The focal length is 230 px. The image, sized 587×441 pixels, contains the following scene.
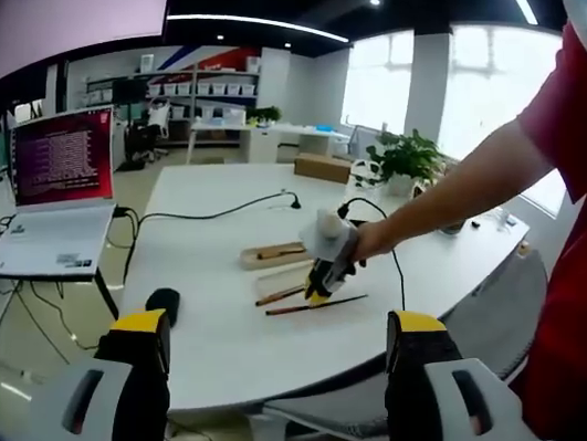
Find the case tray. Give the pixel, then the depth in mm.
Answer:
(274, 256), 562 mm

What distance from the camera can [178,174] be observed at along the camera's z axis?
1033mm

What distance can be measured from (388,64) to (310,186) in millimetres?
3606

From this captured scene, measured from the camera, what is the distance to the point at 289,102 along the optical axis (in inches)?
224.21

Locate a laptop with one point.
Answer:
[56,199]

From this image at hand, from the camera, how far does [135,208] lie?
2.233 meters

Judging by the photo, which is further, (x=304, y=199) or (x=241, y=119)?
(x=241, y=119)

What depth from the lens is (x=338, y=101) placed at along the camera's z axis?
4669 millimetres

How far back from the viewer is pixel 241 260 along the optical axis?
543mm

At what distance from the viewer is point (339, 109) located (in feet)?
15.381

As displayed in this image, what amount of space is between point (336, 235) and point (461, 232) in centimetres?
87.9

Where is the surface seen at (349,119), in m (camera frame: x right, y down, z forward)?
(1.173, -2.051, 4.398)

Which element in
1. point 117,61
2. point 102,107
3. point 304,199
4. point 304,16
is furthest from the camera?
point 117,61

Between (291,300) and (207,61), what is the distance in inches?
249.00

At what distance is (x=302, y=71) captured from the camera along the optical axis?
5.413 m

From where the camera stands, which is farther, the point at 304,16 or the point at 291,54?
the point at 291,54

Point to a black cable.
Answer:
[206,217]

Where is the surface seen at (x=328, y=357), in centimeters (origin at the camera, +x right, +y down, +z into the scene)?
(6.1, 23.3, 34.5)

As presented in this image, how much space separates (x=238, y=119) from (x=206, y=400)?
3.679 m

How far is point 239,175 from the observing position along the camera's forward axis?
1.120m

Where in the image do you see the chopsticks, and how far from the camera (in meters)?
(292, 310), 0.435 meters
